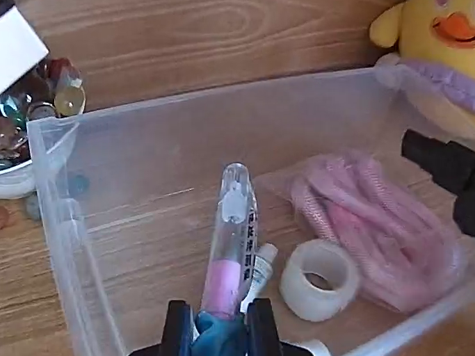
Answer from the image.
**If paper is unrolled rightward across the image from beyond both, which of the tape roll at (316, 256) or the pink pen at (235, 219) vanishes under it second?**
the tape roll

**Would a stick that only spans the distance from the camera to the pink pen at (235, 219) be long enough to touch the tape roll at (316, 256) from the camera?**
no

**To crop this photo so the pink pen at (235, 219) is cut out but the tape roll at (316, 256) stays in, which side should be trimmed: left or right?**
left

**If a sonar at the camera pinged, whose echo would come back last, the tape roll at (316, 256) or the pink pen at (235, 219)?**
the tape roll

